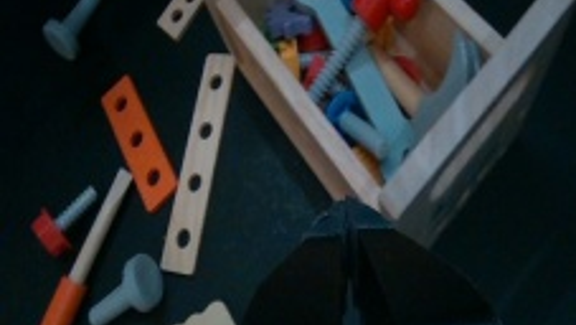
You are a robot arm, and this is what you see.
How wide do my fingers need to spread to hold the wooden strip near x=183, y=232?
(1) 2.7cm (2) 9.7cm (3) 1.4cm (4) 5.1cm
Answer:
(1)
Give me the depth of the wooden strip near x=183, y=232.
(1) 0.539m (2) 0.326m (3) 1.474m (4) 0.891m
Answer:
(2)
